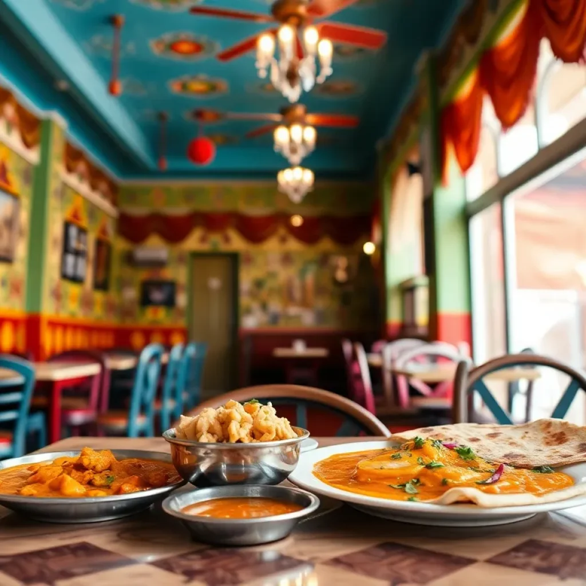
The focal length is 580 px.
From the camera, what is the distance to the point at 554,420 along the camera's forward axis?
107 cm

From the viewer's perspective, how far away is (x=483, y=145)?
564 cm

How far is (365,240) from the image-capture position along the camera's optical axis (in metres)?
9.88

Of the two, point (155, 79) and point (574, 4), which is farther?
point (155, 79)

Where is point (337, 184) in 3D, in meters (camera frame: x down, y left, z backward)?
(-1.88, -0.78, -10.00)

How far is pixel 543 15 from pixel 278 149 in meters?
2.98

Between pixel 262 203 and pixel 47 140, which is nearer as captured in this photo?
pixel 47 140

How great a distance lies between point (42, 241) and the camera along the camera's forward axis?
6629 mm

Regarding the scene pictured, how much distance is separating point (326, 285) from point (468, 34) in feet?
17.9

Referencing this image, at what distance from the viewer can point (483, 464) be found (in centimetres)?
88

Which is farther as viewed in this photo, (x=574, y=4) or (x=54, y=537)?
(x=574, y=4)

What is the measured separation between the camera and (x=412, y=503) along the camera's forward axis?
694 mm

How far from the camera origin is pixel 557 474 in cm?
85

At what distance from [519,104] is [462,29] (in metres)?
1.54

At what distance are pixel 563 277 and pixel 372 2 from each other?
3277 mm

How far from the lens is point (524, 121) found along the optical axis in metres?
4.58

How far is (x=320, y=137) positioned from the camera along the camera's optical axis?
842 centimetres

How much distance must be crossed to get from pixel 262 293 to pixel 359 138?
2984 millimetres

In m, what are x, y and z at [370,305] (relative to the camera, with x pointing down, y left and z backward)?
(0.21, -1.32, -9.80)

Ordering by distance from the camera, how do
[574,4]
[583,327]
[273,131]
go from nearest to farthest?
[574,4]
[583,327]
[273,131]

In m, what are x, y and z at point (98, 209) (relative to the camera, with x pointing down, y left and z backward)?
(-1.28, 2.99, -8.85)

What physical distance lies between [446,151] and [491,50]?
1.38 meters

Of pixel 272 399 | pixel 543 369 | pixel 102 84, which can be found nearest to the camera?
pixel 272 399
